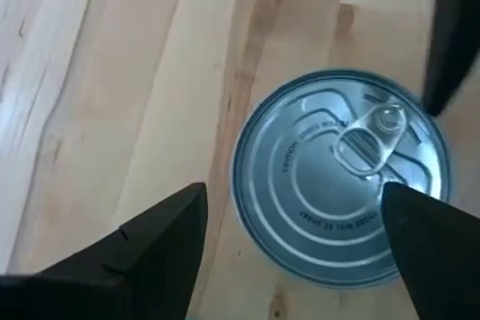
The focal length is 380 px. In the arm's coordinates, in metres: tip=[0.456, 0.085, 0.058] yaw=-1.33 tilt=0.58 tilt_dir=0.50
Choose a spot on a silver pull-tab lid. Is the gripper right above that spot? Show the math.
Silver pull-tab lid: at (366, 143)
Going straight down, the gripper lands at: (303, 199)
Error right in the picture ≈ 0.024 m
Error up in the picture ≈ 0.021 m
Picture right, in the arm's axes = (cos(yaw), sin(yaw)) = (cos(-1.33), sin(-1.33)) = (0.238, -0.971)
Picture up, in the arm's axes = (-sin(yaw), cos(yaw)) = (0.971, 0.238)
Move = error right * picture right + error up * picture up = 0.024 * (0.238, -0.971) + 0.021 * (0.971, 0.238) = (0.026, -0.018) m
New position = tip + move = (0.456, 0.085) + (0.026, -0.018) = (0.482, 0.067) m
Distance to move = sqrt(0.026^2 + (-0.018)^2) = 0.032 m
Lined up (within 0.02 m)? 0.032 >= 0.02, so no
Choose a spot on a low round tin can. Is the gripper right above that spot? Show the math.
Low round tin can: at (341, 136)
Going straight down, the gripper lands at: (303, 199)
Error right in the picture ≈ 0.015 m
Error up in the picture ≈ 0.023 m
Picture right, in the arm's axes = (cos(yaw), sin(yaw)) = (cos(-1.33), sin(-1.33)) = (0.238, -0.971)
Picture up, in the arm's axes = (-sin(yaw), cos(yaw)) = (0.971, 0.238)
Move = error right * picture right + error up * picture up = 0.015 * (0.238, -0.971) + 0.023 * (0.971, 0.238) = (0.026, -0.009) m
New position = tip + move = (0.456, 0.085) + (0.026, -0.009) = (0.482, 0.076) m
Distance to move = sqrt(0.026^2 + (-0.009)^2) = 0.028 m
Lined up (within 0.02 m)? 0.028 >= 0.02, so no
